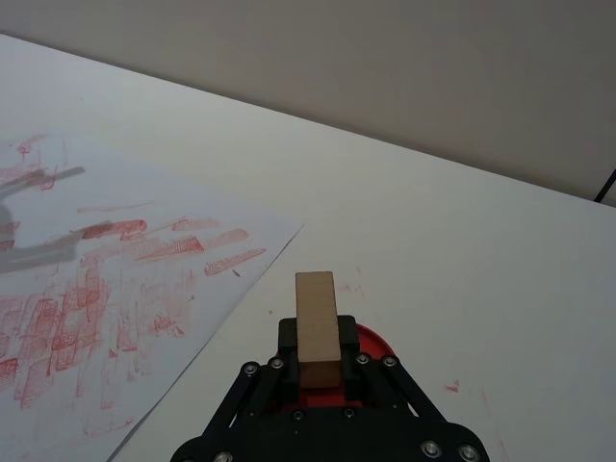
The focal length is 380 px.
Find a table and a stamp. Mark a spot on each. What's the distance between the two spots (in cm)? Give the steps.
Table: at (500, 250), depth ≈ 27.1 cm
Stamp: at (318, 316), depth ≈ 16.0 cm
Difference in the image plane ≈ 13.6 cm
Depth difference = 27.1 − 16.0 = 11.1 cm
Distance = √(difference in the image plane² + depth difference²) = √(13.6² + 11.1²) = 17.6 cm
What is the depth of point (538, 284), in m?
0.251
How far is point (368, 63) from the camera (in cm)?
33.5
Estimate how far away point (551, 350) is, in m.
0.215
